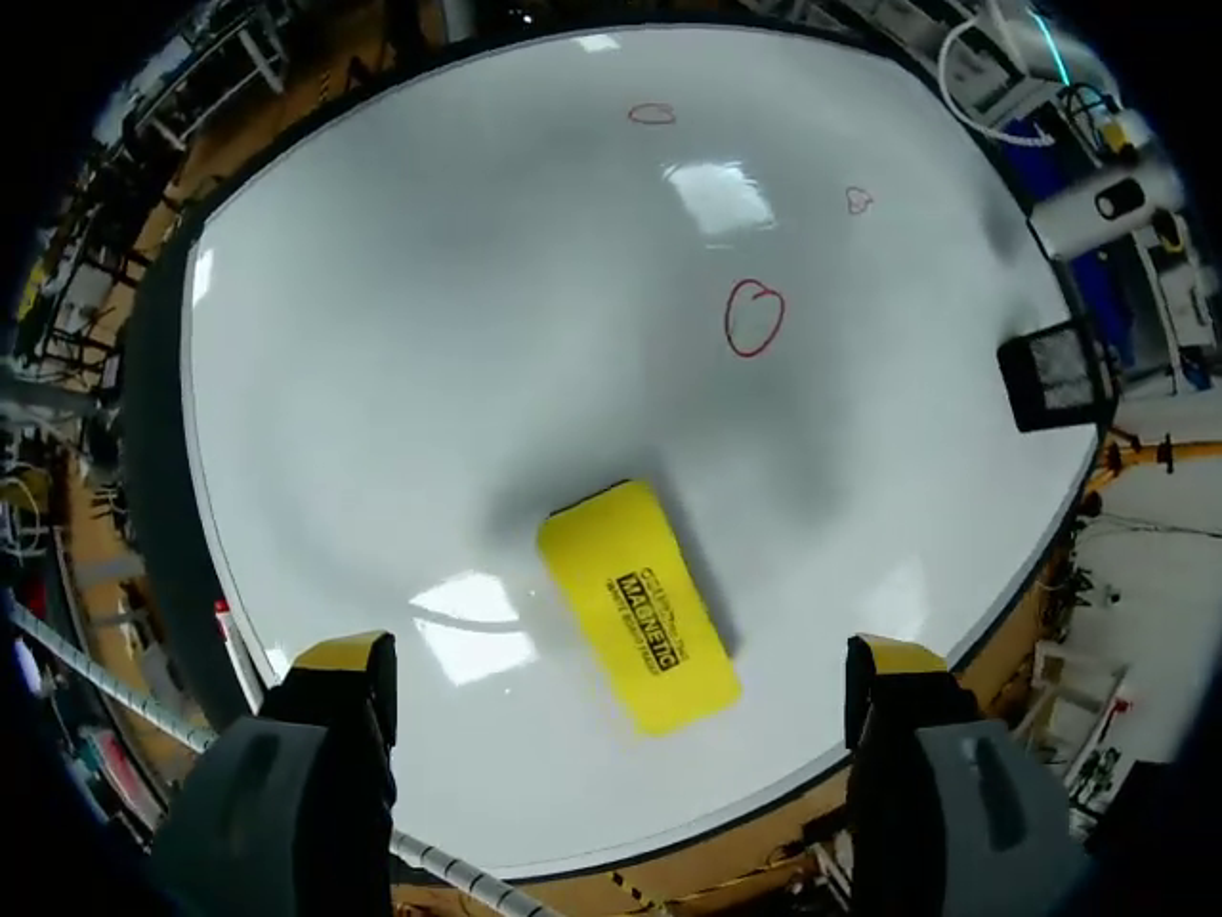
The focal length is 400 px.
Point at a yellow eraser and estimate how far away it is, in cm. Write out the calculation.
Location: (608, 549)
Endpoints: (586, 634), (694, 586)
Apparent span = sqrt((694 - 586)^2 + (634 - 586)^2) = 118 px
Actual span: about 4.7 cm
Depth = focal length * actual span / apparent span = 400 * 4.7 / 118 = 15.9 cm
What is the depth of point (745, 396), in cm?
18.4
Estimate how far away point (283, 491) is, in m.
0.161
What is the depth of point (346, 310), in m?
0.168
